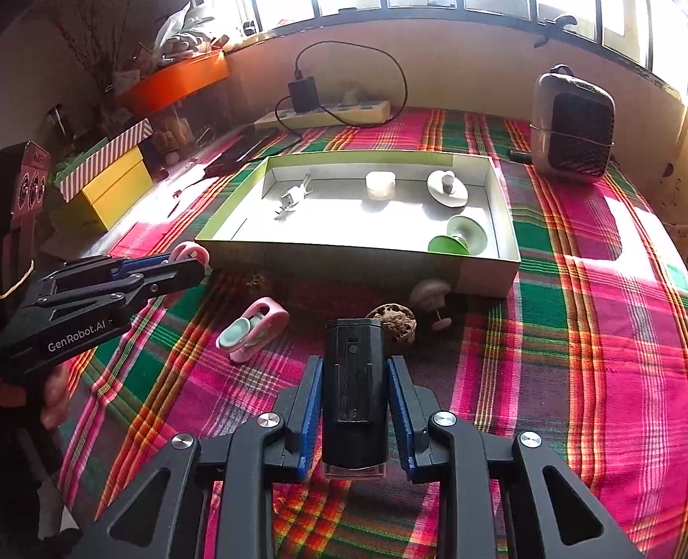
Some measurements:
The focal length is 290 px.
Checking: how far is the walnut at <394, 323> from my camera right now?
Around 0.148 m
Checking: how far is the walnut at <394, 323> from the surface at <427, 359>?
Around 0.033 m
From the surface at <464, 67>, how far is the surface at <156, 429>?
Around 0.653 m
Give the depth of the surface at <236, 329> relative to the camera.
Around 0.166 m
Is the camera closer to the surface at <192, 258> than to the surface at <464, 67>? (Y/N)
Y
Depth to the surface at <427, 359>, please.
Around 0.157 m
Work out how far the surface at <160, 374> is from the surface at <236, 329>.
Around 0.083 m
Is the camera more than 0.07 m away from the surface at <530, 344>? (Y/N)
Y
